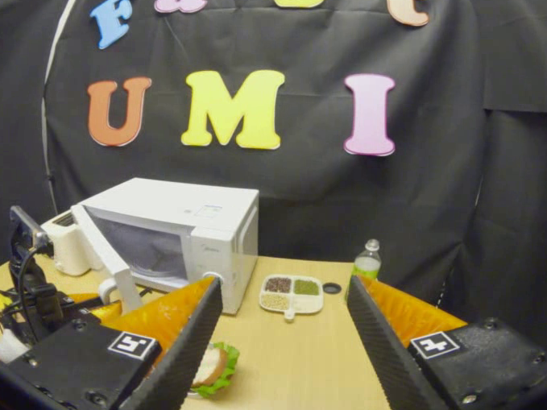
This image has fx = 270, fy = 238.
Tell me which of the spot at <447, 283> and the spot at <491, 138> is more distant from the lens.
the spot at <447, 283>
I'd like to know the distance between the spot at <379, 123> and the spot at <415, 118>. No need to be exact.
roughly 13 cm
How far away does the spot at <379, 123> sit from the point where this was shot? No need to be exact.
roughly 73 cm
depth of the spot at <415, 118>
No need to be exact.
roughly 70 cm
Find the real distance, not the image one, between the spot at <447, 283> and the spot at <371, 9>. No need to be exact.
roughly 125 cm
